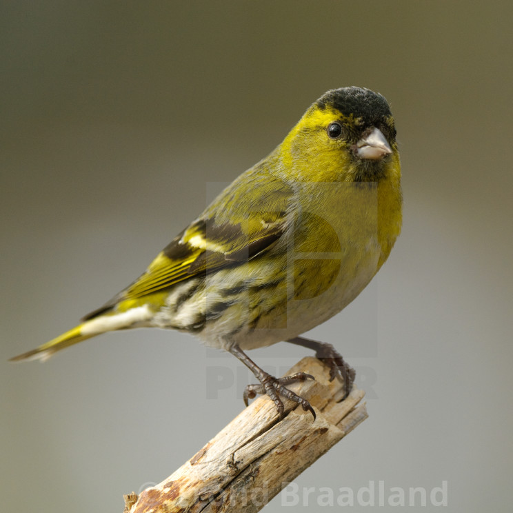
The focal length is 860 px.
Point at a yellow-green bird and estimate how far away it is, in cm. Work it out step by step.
Position in the image: (277, 245)
Edge pixels: (14, 359), (394, 143)
Apparent size = √((394 - 14)² + (359 - 143)²) = 437 px
Physical size ≈ 10.8 cm
Distance from the camera = focal length · physical size / apparent size = 860 · 10.8 / 437 = 21.3 cm
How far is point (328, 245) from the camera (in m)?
0.205
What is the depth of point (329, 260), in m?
0.203
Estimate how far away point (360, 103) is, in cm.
20.8
